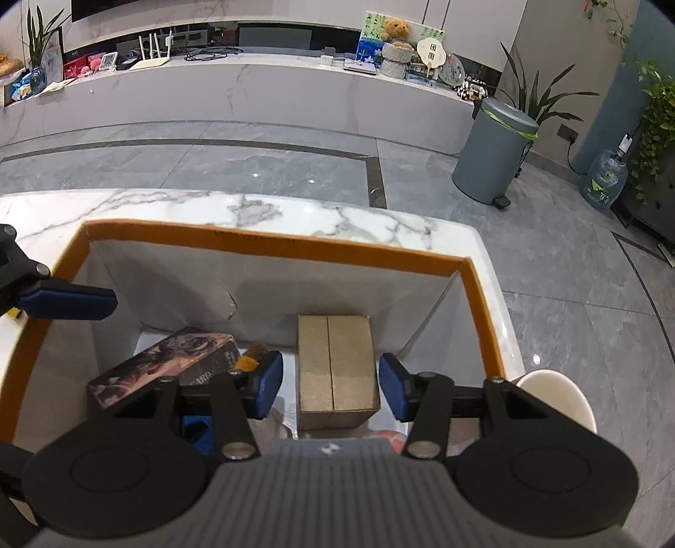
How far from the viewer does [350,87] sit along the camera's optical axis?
1194 mm

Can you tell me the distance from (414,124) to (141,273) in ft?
4.78

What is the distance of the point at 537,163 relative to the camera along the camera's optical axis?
1.64 meters

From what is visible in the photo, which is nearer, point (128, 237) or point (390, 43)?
point (128, 237)

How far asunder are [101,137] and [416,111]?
1.58 metres

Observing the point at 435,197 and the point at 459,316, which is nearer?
the point at 459,316

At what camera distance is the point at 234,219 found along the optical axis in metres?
0.32

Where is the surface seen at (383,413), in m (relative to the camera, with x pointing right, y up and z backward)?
(0.037, -0.093, -0.214)

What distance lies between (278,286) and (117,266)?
0.10 metres

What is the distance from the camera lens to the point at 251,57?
1186 mm

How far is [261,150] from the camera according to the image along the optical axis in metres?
1.19

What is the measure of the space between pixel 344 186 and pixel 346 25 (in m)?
0.90

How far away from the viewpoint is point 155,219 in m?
0.31

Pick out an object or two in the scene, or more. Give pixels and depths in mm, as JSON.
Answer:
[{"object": "white marble-veined tabletop", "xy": [295, 211], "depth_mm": 342}, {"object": "grey pedal bin", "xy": [494, 154], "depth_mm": 1029}]

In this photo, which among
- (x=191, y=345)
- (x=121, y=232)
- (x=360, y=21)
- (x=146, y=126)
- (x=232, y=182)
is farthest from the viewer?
(x=146, y=126)

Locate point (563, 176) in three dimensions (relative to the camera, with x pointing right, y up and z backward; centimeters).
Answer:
(159.5, 74.7, -166.3)

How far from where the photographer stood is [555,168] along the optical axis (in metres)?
1.64

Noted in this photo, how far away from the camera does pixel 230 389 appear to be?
0.09 m
